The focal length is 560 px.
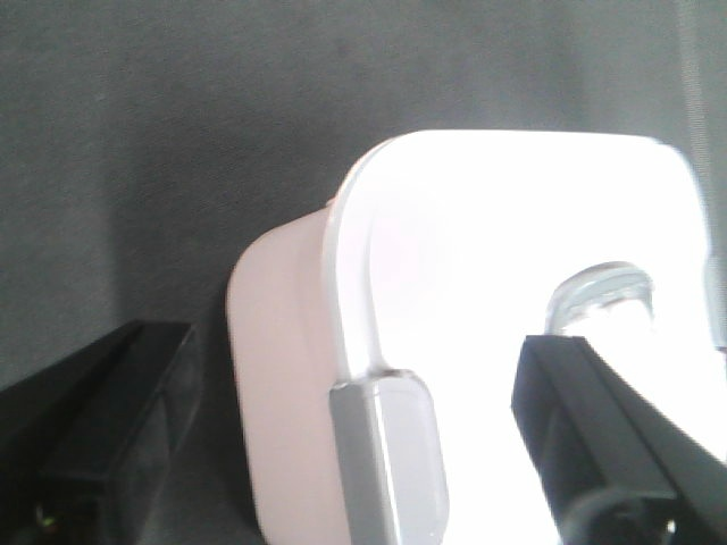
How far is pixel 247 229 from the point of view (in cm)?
34.6

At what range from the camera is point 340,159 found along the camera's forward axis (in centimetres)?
39.6

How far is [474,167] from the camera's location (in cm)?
22.4

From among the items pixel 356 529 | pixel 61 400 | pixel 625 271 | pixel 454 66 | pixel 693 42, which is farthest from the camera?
pixel 693 42

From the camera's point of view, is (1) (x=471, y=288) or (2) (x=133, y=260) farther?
(2) (x=133, y=260)

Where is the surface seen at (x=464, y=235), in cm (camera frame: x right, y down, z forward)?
(4.5, -0.5, 21.8)

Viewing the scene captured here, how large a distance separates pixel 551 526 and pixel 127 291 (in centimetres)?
23.0

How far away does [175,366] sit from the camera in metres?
0.102

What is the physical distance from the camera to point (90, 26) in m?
0.298

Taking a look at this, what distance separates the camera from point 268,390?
27.5cm

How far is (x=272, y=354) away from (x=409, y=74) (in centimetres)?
26.6

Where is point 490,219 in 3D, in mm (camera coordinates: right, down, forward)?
(57, -11, 228)

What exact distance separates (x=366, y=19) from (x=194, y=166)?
0.592 ft

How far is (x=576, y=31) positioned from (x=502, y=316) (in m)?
0.470

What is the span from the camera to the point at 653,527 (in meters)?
0.072

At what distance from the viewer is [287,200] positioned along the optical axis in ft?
1.204

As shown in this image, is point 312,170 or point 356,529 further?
point 312,170

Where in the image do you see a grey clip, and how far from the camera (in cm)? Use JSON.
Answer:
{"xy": [385, 454], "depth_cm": 17.8}
